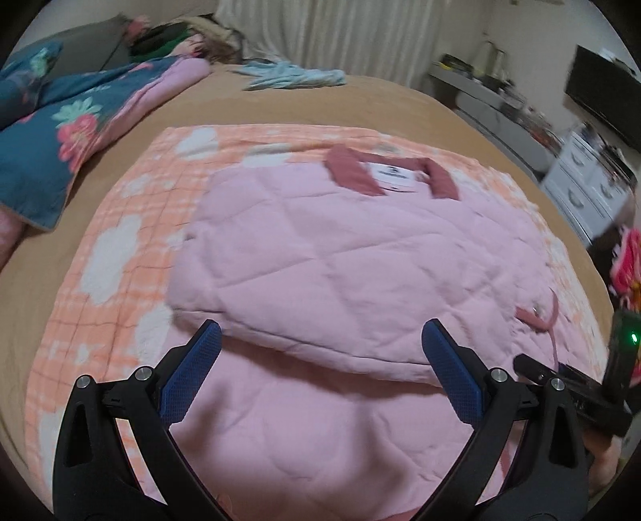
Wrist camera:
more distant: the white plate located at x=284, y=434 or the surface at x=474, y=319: white plate not found
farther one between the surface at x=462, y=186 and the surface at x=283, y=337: the surface at x=462, y=186
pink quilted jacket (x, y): x=361, y=257
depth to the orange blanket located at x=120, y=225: 11 inches
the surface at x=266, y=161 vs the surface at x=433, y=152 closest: the surface at x=266, y=161
